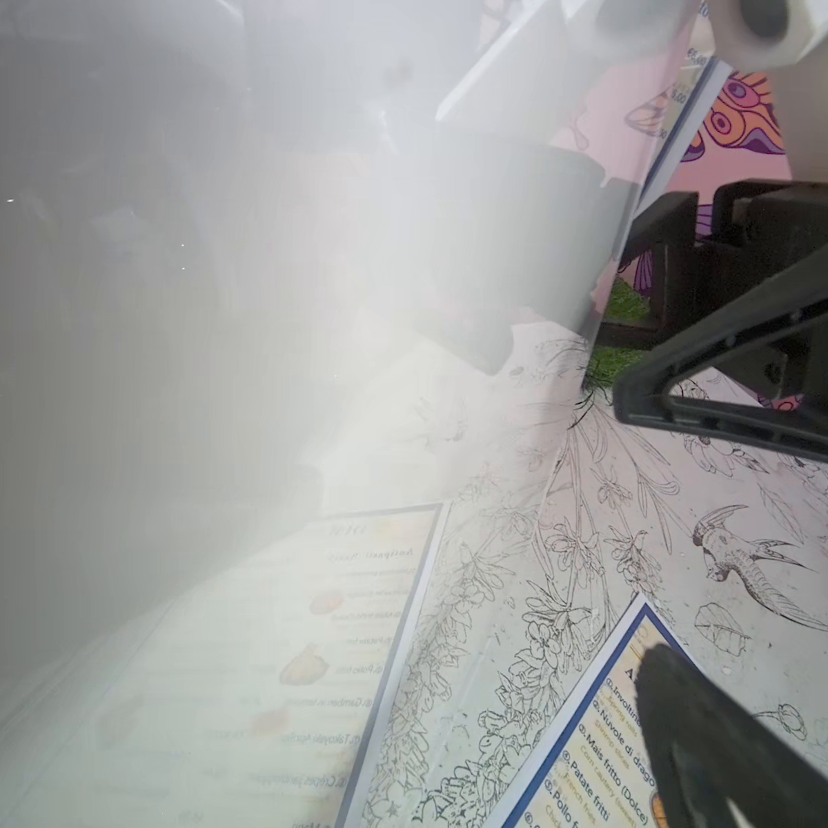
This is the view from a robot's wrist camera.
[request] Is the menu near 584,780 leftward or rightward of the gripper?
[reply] Right
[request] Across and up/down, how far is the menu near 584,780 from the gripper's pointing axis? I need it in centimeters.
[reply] Right: 8.4 centimeters, down: 16.8 centimeters
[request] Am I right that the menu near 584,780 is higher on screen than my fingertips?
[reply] No
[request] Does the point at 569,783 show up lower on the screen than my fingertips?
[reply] Yes
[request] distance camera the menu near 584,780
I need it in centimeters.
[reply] 22.7 centimeters
